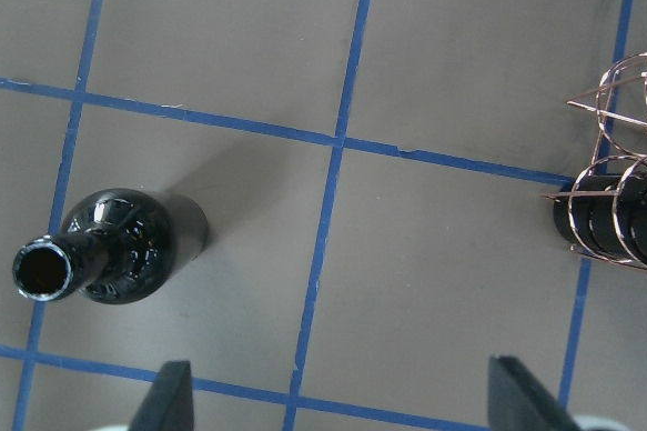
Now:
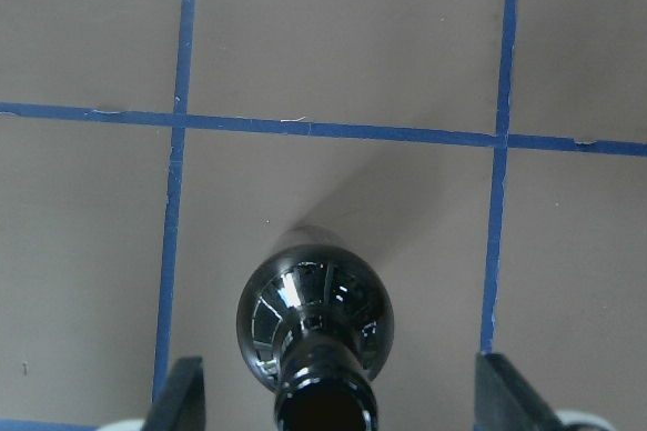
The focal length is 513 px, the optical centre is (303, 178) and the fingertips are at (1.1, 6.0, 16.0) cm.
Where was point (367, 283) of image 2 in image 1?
[160, 225]
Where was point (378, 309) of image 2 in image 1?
[164, 243]
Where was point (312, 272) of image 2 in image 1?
[121, 207]
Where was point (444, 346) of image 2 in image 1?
[275, 303]
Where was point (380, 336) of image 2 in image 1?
[162, 260]
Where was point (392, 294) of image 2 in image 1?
[236, 256]
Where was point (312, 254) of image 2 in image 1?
[128, 196]
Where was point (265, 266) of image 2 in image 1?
[90, 197]
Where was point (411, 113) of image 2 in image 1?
[268, 111]
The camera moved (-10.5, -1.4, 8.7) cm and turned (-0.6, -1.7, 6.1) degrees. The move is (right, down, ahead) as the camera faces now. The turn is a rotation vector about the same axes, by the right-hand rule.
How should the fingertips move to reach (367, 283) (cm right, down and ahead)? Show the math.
Match in image 1: (160, 225)
Lens distortion: small
Corrected for the turn = (160, 225) rotated by (0.6, 1.7, -6.1) degrees = (182, 233)
Disparity in x = 182 - 367 = -185 px
Pixels from centre = 182 - 303 = -121 px
Depth = (focal length × move right - pixels from centre × move ahead) / disparity = (513 × (-10.5) - (-121) × 8.7) / (-185) = (-5386.5 - (-1052.7)) / (-185) = -4333.8 / (-185) = 23.4 cm
Right of the camera = (x - centre x) × depth / focal length = (367 - 303) × 23.4 / 513 = 2.9 cm
Down from the camera = (y - centre y) × depth / focal length = (283 - 178) × 23.4 / 513 = 4.8 cm
From the fingertips = (right, down, depth) - fingertips = (2.9, 4.8, 23.4) - (1.1, 6.0, 16.0) = (1.8, -1.2, 7.4) cm
Would closing now pinch that exact spot? no
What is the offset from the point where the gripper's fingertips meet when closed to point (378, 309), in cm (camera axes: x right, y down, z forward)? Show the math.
Match in image 1: (164, 243)
Lens distortion: small
Corrected for the turn = (164, 243) rotated by (0.6, 1.7, -6.1) degrees = (188, 251)
Disparity in x = 188 - 378 = -190 px
Pixels from centre = 188 - 303 = -115 px
Depth = (focal length × move right - pixels from centre × move ahead) / disparity = (513 × (-10.5) - (-115) × 8.7) / (-190) = (-5386.5 - (-1000.5)) / (-190) = -4386 / (-190) = 23.1 cm
Right of the camera = (x - centre x) × depth / focal length = (378 - 303) × 23.1 / 513 = 3.4 cm
Down from the camera = (y - centre y) × depth / focal length = (309 - 178) × 23.1 / 513 = 5.9 cm
From the fingertips = (right, down, depth) - fingertips = (3.4, 5.9, 23.1) - (1.1, 6.0, 16.0) = (2.3, -0.1, 7.1) cm
Would closing now pinch that exact spot? no
